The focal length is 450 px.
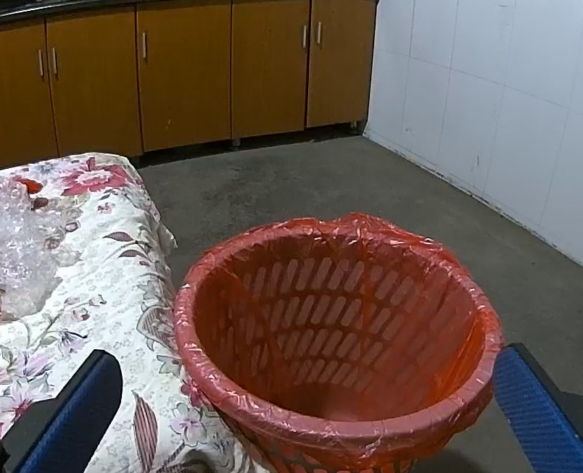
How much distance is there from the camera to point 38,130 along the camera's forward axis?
1585 millimetres

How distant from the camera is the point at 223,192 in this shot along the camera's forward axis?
1706 millimetres

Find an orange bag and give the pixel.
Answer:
(338, 325)

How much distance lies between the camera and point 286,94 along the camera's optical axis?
6.637 ft

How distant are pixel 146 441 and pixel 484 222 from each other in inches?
60.50

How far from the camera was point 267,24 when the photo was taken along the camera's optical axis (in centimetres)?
181.1

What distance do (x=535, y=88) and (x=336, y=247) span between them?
1270 mm

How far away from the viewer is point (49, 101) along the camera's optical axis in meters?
1.558

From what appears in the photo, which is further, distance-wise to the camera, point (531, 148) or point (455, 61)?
point (455, 61)

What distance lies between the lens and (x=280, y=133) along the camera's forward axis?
2.297m

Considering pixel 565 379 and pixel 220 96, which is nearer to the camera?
pixel 565 379

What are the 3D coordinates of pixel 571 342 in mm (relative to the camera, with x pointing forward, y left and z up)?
(990, -735, -288)

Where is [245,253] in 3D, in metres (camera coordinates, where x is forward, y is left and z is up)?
(0.452, 0.047, -0.017)

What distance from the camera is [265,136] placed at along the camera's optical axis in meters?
2.258

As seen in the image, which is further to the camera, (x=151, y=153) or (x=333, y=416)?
(x=151, y=153)

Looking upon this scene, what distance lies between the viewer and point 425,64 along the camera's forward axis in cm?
179.8

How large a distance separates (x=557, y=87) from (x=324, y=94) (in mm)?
1147

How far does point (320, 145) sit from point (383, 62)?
0.520 metres
